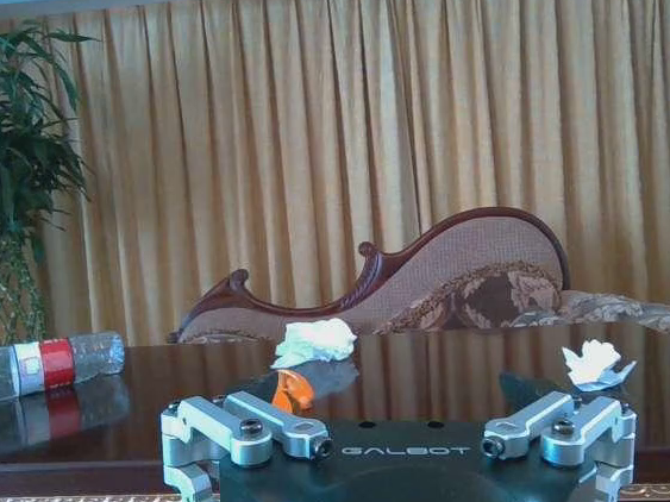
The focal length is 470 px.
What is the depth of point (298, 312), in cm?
198.8
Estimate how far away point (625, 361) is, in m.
0.53
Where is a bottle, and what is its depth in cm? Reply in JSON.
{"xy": [56, 362], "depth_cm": 56.6}
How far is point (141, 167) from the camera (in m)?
2.55
